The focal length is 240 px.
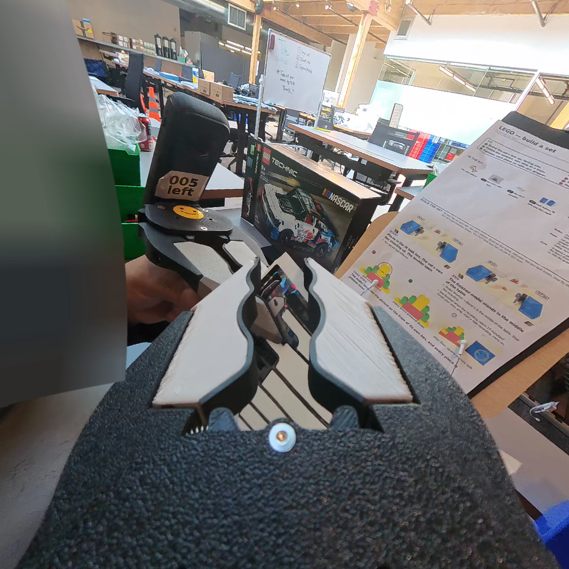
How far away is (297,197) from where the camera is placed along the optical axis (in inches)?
24.44

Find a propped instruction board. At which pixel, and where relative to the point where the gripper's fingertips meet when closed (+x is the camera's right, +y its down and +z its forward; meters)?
(461, 261), offset (0.297, -0.024, 0.247)

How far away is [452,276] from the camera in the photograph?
404mm

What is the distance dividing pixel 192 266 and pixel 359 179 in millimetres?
2851

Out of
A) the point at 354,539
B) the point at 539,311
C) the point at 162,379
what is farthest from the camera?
the point at 539,311

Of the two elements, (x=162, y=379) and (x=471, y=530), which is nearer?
(x=471, y=530)

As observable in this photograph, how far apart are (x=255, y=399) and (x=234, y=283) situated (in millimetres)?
328

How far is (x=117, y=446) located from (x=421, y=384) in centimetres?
7.7

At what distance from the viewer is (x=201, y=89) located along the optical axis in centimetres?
292.6

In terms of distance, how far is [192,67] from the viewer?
4.159 meters

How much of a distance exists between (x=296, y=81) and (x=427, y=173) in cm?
217.2

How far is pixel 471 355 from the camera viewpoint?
1.253 feet

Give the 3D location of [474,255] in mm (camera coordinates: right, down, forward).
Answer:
(313, -49, 393)

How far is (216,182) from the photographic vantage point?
896 mm

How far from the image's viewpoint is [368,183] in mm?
2341

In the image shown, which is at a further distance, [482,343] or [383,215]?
[383,215]

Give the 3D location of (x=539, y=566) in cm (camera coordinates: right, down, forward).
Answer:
(4.2, 4.6, 3.9)

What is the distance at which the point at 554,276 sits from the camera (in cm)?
34.6
